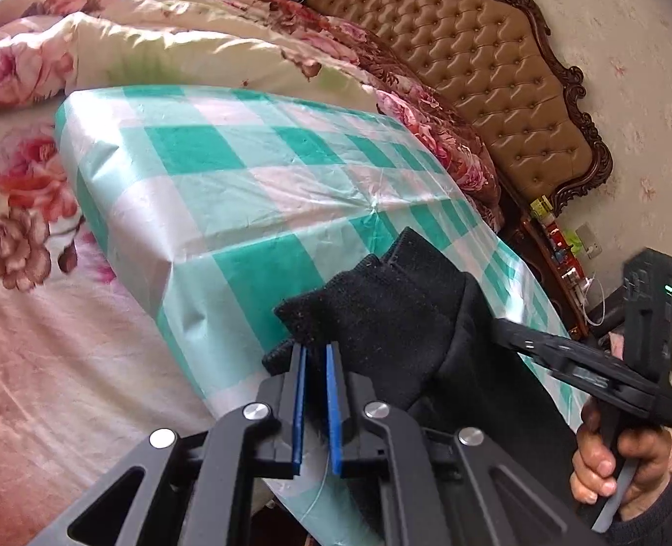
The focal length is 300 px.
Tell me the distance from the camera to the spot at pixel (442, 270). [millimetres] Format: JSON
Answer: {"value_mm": 214}
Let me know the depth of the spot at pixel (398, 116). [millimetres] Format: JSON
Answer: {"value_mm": 662}
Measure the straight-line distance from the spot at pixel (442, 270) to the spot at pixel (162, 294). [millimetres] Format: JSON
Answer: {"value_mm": 184}
